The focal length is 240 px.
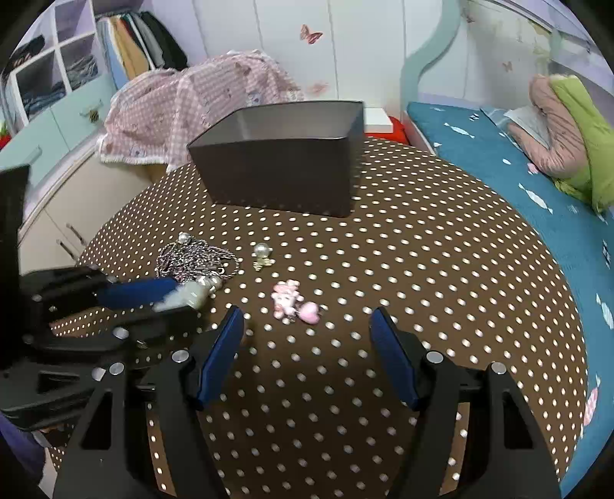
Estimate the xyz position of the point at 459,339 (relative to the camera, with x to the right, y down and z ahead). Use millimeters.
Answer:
(89, 52, 110)

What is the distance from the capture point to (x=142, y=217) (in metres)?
0.242

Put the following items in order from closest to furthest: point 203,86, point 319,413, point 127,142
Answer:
1. point 319,413
2. point 203,86
3. point 127,142

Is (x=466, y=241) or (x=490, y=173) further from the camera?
(x=490, y=173)

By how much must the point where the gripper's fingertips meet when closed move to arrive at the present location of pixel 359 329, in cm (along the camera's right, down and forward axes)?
(2.9, 0.9, -0.2)

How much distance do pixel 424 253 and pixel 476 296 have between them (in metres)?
0.049

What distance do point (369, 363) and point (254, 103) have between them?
108.7 centimetres

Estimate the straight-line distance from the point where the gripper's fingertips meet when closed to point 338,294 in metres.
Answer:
0.026

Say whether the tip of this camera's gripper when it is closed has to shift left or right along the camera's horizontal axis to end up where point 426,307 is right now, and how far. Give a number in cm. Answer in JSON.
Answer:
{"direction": "right", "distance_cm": 7.1}

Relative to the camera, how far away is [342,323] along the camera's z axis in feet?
0.432

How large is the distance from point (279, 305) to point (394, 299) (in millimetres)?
70

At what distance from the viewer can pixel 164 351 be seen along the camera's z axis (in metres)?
0.130

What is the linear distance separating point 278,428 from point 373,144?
0.290m

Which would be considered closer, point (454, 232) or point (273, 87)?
point (454, 232)

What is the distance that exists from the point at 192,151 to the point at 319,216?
0.414ft

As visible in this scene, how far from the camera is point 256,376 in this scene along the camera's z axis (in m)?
0.117

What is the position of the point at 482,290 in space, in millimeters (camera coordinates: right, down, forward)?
(118, 27, 125)

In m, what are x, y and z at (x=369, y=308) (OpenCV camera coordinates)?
(0.037, 0.035, 0.136)

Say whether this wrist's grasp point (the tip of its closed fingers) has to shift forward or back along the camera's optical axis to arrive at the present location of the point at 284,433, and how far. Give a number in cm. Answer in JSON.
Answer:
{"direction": "back", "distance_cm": 3.5}

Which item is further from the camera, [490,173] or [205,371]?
[490,173]

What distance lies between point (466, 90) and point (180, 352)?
1.661 m

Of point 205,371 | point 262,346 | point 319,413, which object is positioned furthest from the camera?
point 262,346

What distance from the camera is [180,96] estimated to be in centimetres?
54.8

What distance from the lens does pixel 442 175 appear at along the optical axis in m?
0.206

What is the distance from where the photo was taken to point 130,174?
786 millimetres

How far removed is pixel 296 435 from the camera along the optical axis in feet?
0.306

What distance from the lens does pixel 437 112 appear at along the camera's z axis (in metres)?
0.986
